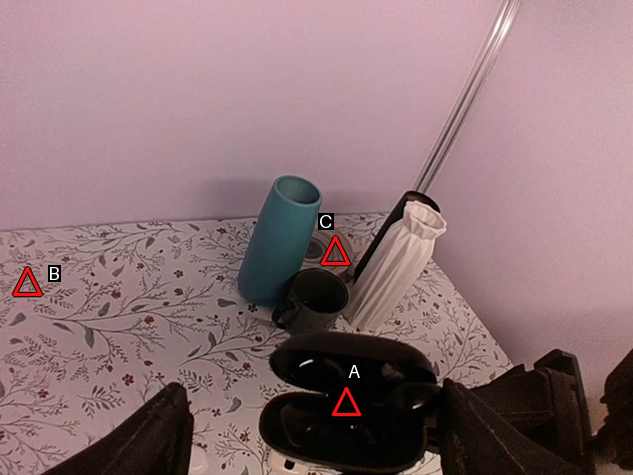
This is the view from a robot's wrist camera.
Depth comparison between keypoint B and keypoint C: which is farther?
It would be keypoint C.
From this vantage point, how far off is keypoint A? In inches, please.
3.8 in from the camera.
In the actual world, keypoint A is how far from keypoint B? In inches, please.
Roughly 22.9 in in a straight line.
